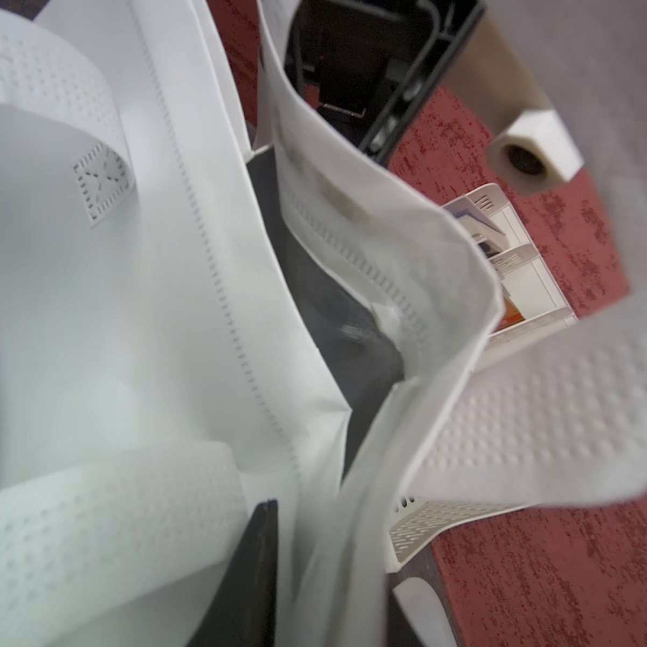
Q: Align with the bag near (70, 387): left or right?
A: Left for the bag near (70, 387).
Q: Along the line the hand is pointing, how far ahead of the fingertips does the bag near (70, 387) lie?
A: 2.9 centimetres from the fingertips.
